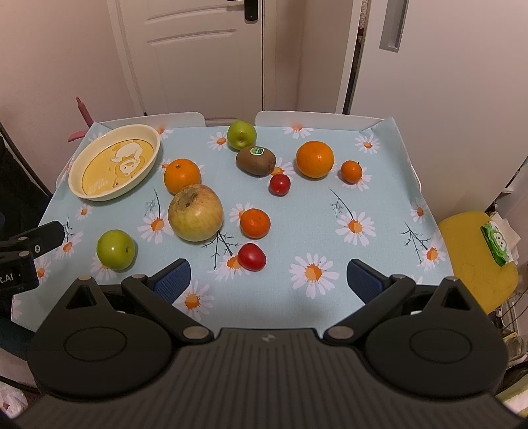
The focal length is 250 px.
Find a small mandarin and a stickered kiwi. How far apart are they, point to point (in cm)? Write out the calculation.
Small mandarin: pixel (350, 171), depth ~ 37.3 cm
Stickered kiwi: pixel (256, 161), depth ~ 37.6 cm
Gap in the image plane ~ 15.0 cm
Depth gap = 37.6 - 37.3 = 0.3 cm
Straight-line distance = sqrt(gap in the image plane**2 + depth gap**2) = sqrt(15.0**2 + 0.3**2) = 15.0 cm
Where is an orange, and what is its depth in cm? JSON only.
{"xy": [182, 175], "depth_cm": 34.7}
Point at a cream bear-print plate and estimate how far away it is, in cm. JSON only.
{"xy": [79, 185], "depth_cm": 36.9}
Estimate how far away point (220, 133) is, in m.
0.470
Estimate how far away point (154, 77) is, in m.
1.186
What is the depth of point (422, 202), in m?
0.336
